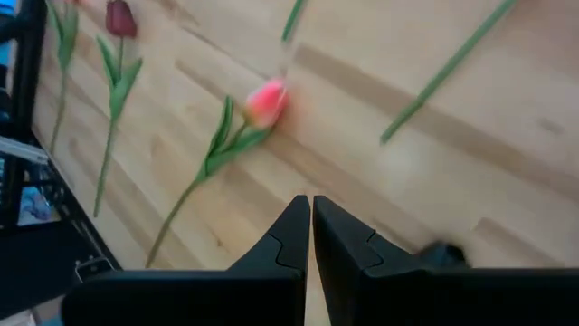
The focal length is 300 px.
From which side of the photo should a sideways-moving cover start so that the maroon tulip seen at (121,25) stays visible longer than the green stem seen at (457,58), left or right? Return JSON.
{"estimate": "right"}
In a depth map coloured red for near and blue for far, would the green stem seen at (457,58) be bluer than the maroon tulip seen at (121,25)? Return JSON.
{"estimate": "no"}
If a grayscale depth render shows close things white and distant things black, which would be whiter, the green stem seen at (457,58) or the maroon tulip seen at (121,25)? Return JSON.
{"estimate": "the green stem"}
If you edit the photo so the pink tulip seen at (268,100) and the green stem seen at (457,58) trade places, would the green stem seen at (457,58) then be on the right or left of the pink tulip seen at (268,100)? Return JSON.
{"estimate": "left"}
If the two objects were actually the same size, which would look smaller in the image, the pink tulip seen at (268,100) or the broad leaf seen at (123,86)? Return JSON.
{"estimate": "the broad leaf"}
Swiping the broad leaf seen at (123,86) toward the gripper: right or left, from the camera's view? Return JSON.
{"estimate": "right"}
